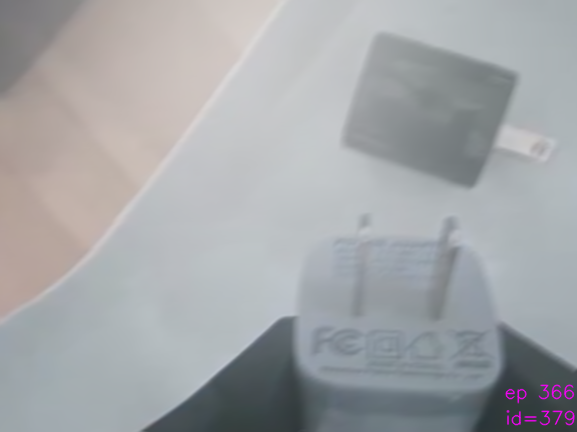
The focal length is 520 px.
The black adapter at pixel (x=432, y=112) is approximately four centimetres in width.
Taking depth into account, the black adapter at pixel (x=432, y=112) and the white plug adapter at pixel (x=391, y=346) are nine centimetres apart.
